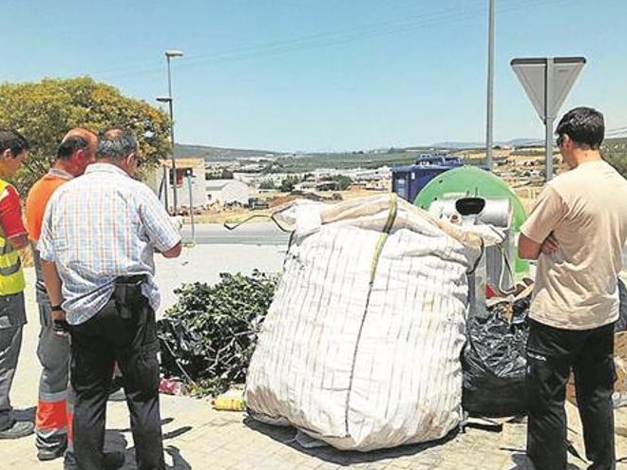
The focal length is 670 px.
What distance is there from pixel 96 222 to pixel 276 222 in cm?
178

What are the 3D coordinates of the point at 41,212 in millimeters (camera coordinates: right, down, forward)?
(-1561, -131, 3889)

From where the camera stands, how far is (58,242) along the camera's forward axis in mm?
3307

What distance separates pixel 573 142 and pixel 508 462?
1.82m

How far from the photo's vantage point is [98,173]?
3.36 m

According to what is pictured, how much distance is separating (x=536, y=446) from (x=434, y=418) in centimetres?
61

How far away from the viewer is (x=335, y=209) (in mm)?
4373

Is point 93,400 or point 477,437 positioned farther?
point 477,437

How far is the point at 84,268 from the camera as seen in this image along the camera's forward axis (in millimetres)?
3226

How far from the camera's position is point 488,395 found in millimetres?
4261

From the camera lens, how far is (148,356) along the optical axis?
337cm

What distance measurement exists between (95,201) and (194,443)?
68.7 inches

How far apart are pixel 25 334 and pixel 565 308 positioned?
6093 millimetres

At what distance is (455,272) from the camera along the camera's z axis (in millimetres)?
4289

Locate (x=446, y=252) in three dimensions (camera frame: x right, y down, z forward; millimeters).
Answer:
(847, 108, 4251)

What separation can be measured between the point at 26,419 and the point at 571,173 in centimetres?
398

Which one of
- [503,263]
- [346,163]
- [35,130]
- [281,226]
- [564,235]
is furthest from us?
[346,163]

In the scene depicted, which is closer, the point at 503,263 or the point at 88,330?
the point at 88,330

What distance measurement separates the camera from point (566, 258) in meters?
3.27

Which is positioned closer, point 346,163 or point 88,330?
point 88,330

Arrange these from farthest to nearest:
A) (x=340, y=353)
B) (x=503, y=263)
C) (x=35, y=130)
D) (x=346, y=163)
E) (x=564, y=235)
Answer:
(x=346, y=163), (x=35, y=130), (x=503, y=263), (x=340, y=353), (x=564, y=235)

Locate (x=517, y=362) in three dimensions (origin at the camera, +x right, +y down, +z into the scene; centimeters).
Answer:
(131, 82, 430)

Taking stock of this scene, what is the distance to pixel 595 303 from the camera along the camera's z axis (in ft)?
10.7
